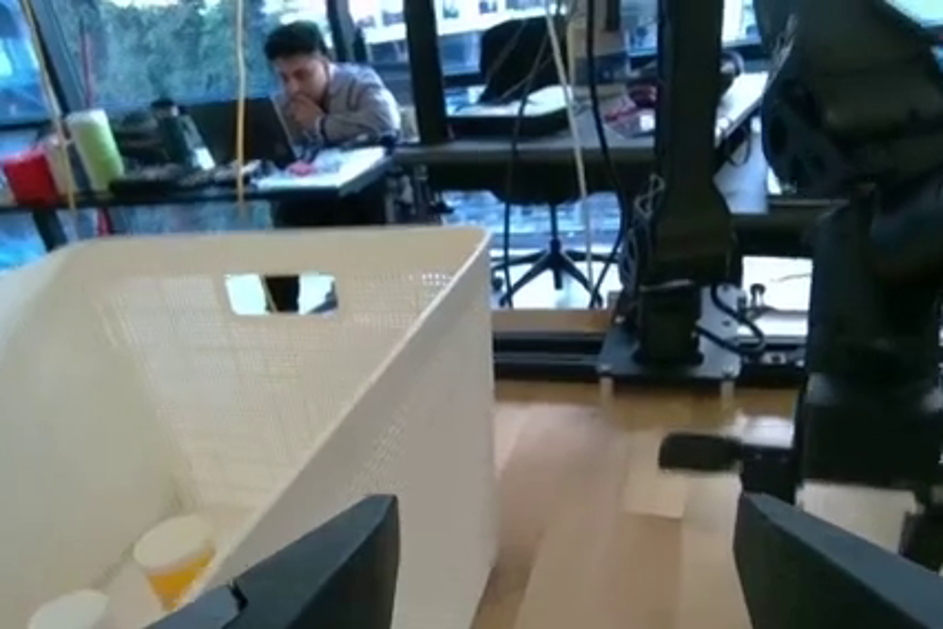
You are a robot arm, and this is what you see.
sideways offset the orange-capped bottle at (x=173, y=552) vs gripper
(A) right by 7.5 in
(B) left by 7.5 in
(B) left by 7.5 in
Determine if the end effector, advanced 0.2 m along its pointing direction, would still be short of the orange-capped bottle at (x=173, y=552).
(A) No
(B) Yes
(B) Yes
